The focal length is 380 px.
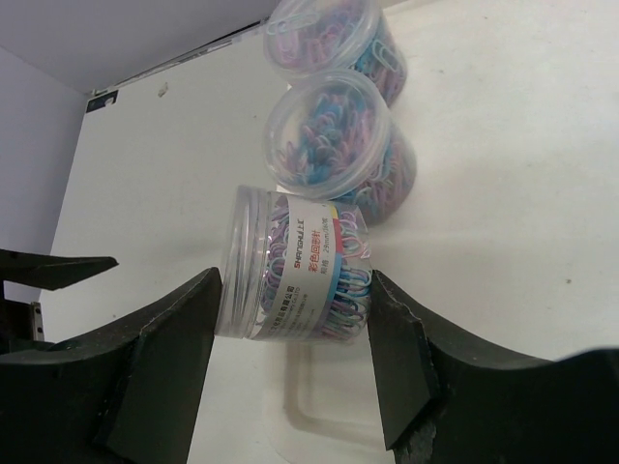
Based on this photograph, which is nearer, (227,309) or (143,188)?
(227,309)

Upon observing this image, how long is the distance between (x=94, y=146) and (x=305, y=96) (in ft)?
2.621

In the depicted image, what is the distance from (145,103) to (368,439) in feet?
2.565

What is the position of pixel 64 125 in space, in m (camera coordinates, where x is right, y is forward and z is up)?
(-0.567, 0.866, 0.260)

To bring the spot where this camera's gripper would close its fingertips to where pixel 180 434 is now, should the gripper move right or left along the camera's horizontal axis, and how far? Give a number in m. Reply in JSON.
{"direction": "left", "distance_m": 0.029}

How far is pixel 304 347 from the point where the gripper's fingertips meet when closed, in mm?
63

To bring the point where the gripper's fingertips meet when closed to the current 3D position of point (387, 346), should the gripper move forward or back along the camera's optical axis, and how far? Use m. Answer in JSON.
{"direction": "back", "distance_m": 0.039}

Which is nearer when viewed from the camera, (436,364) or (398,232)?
(436,364)

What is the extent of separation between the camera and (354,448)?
0.159 m

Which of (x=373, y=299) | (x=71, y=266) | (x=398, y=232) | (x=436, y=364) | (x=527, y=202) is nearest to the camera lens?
(x=436, y=364)

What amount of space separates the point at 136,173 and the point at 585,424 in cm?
77.4

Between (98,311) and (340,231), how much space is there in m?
0.660

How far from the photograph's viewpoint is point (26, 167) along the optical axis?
2.592 ft

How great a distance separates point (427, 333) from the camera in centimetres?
8.6

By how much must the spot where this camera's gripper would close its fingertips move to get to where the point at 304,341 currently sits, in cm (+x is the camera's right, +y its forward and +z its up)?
(0.4, -0.2, -2.4)

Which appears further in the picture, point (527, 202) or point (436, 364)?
point (527, 202)

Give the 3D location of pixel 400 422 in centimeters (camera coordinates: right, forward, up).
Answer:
(2.3, 9.5, -4.7)

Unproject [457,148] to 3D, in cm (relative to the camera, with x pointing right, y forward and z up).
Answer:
(7.3, 18.6, 4.4)

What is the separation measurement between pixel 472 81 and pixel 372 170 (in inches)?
3.27

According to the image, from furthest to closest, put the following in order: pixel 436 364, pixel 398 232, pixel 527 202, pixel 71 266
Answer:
pixel 71 266
pixel 398 232
pixel 527 202
pixel 436 364

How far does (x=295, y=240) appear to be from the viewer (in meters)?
0.135

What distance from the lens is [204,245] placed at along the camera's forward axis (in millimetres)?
580

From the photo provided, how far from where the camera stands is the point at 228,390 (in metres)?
0.494

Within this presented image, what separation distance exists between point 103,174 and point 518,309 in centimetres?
81.2

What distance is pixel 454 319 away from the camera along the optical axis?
16.7 cm

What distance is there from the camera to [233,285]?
0.134 m

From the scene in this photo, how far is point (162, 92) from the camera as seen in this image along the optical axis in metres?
0.743
